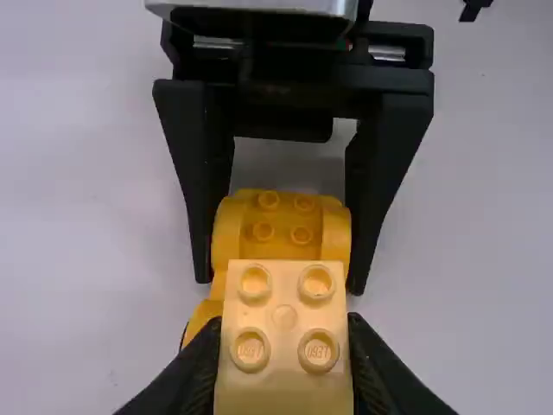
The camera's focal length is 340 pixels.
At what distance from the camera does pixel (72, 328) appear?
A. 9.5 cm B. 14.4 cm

B

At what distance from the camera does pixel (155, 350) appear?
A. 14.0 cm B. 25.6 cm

A

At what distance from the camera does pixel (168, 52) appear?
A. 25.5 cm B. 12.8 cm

B

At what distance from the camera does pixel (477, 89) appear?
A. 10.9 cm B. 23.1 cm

B

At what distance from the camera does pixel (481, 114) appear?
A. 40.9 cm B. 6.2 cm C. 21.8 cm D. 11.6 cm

C

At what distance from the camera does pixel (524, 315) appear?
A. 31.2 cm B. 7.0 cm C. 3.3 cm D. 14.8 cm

D

